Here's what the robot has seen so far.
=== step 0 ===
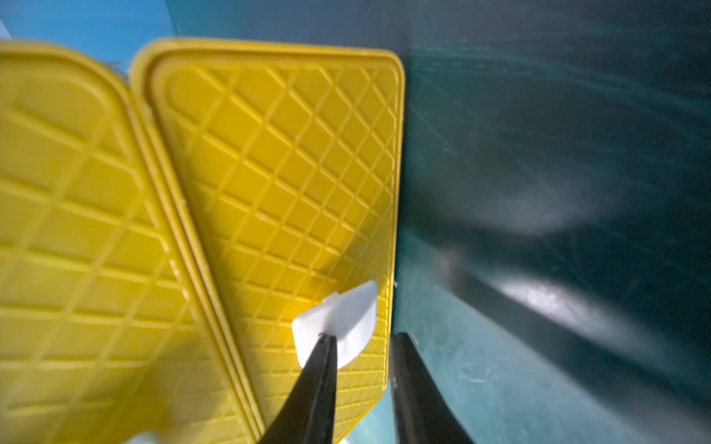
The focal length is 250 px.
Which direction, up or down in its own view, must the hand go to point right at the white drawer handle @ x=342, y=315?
up
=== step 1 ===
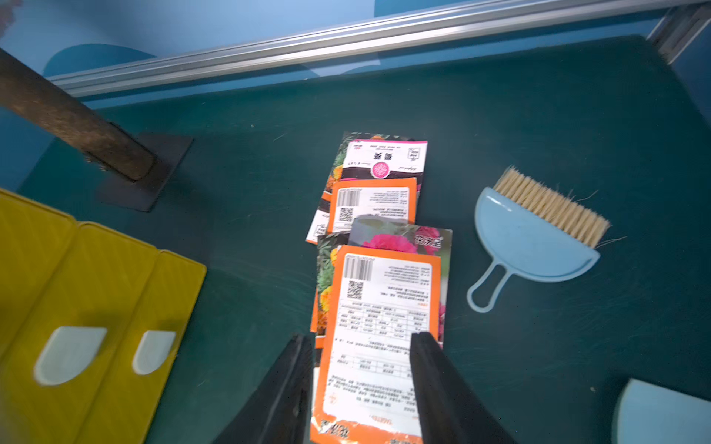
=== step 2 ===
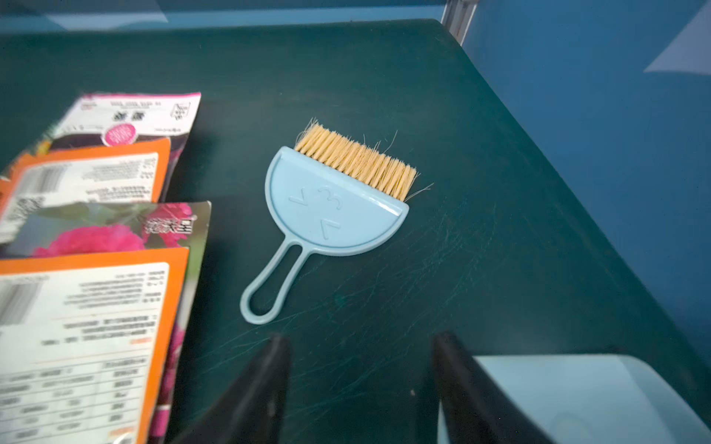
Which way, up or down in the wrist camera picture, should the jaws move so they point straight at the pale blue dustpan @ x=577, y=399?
down
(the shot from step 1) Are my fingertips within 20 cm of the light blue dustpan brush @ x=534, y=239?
no
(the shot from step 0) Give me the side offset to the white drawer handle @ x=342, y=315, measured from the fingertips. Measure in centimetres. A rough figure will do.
1 cm to the left
